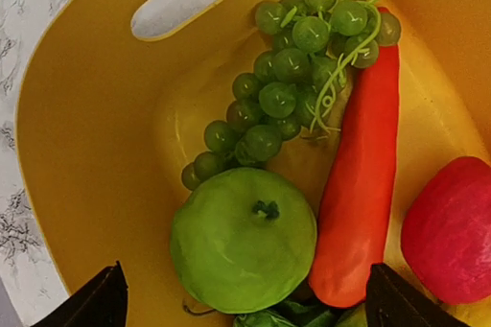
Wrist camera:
- the green round near <241, 259> distance from viewpoint (cm): 13
- the yellow bin near <117, 106> side relative to gripper (left/right): left
- distance from camera to the yellow bin near <117, 106> (cm): 17
